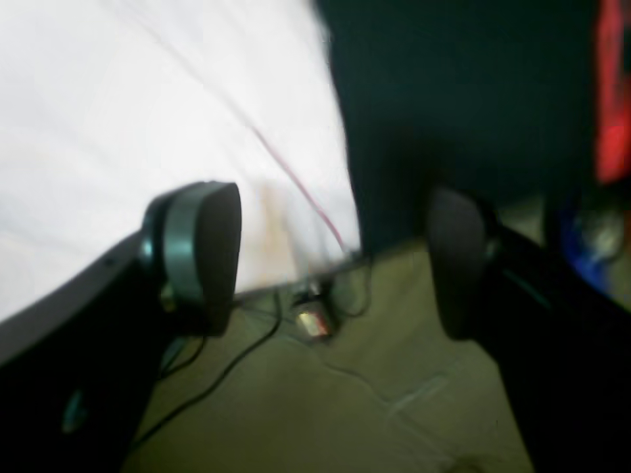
The point at (580, 127) has a depth from the camera of 13 cm.
The point at (562, 210) has a depth from the camera of 14 cm.
The point at (105, 189) has a depth from the camera of 19 cm.
The point at (390, 180) has a depth from the camera of 15 cm.
